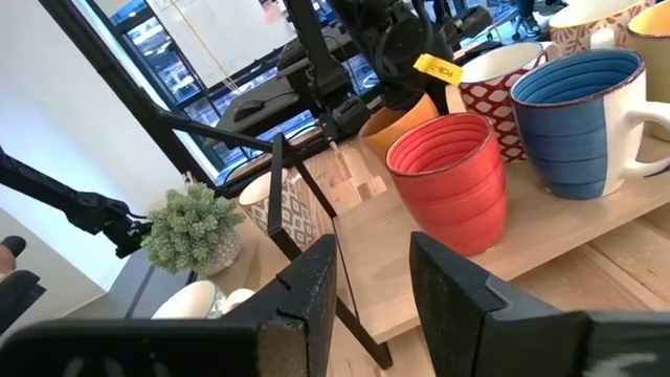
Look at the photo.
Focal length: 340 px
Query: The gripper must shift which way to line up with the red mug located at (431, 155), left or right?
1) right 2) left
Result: 1
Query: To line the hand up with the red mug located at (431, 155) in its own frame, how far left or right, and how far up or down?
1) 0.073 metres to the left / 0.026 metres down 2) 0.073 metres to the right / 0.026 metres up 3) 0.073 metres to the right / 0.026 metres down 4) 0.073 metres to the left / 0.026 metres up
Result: 3
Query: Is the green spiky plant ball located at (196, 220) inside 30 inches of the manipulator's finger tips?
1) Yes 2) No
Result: 1
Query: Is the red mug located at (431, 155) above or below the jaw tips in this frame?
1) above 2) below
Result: 1
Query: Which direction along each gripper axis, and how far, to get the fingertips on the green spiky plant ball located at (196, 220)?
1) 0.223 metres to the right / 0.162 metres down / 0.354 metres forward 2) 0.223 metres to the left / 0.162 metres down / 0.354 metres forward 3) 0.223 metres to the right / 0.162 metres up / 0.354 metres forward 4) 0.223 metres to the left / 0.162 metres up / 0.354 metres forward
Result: 2
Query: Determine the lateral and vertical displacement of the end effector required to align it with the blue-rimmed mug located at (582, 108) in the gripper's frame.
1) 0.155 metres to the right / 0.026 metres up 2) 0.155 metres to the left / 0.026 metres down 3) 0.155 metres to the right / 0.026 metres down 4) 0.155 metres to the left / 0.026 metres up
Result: 1
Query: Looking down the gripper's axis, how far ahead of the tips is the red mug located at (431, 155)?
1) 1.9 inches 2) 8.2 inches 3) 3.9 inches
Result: 2
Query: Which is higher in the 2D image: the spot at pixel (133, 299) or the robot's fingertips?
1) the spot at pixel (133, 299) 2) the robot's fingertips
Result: 2
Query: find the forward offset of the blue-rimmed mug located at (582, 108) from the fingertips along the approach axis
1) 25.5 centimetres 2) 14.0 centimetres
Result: 2
